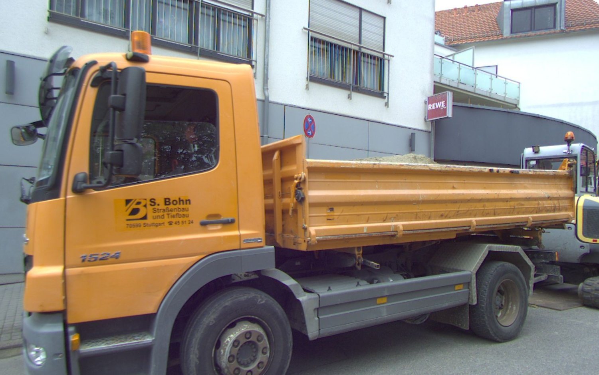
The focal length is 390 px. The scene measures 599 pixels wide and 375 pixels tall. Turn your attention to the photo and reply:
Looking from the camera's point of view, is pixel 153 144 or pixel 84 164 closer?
pixel 84 164

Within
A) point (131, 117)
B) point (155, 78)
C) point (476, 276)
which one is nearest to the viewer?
point (131, 117)

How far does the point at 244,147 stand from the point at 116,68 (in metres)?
1.00

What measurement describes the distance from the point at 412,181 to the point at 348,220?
2.76 ft

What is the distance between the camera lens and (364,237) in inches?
140

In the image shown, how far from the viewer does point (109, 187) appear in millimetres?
2431

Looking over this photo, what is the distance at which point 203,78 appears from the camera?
9.40 ft

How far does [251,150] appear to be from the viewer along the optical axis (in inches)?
117

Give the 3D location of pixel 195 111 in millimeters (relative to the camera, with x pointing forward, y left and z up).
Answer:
(3963, 1057, 743)

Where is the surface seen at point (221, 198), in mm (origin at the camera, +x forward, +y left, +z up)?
(2835, 567, -74)

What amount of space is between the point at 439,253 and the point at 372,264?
0.94 meters

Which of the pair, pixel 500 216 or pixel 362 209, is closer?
pixel 362 209

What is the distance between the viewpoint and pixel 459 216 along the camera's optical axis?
13.6ft

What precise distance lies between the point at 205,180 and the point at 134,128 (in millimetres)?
604

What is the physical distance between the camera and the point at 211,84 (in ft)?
9.38

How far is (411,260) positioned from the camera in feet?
15.7

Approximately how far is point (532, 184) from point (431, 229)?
6.23 feet

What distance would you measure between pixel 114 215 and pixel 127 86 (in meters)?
0.78

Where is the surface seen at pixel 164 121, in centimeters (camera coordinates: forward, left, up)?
(463, 161, 76)

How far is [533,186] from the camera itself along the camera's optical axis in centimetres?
498

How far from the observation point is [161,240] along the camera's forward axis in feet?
8.37

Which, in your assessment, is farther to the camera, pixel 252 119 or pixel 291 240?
pixel 291 240

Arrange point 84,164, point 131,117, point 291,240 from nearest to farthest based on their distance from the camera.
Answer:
point 131,117
point 84,164
point 291,240
